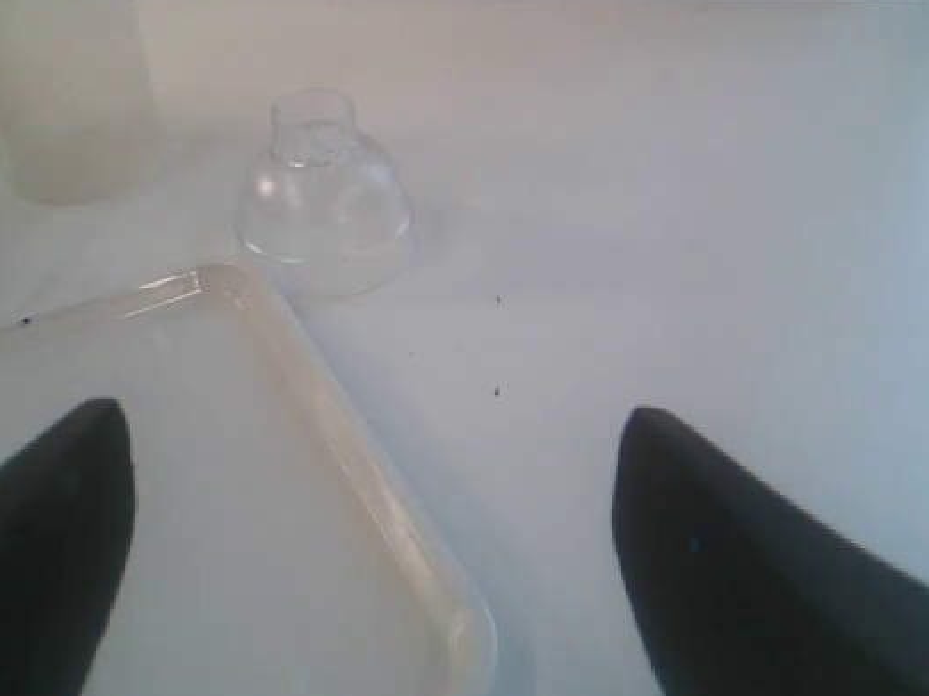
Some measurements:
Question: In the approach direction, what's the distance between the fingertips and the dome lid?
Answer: 275 mm

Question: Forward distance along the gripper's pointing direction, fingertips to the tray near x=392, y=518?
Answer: 146 mm

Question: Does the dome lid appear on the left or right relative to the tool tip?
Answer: left

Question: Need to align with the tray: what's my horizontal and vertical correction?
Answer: right 10 mm and down 112 mm

